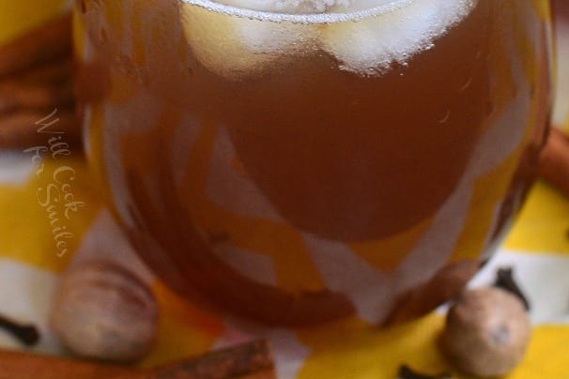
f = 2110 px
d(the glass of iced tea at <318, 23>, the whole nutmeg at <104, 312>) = 9 centimeters
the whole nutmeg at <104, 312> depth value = 38 centimeters
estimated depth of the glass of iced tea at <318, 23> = 33 centimeters
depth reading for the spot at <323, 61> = 33 centimeters
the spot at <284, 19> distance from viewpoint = 33 centimeters
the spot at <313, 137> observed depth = 33 centimeters
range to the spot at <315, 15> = 33 centimeters
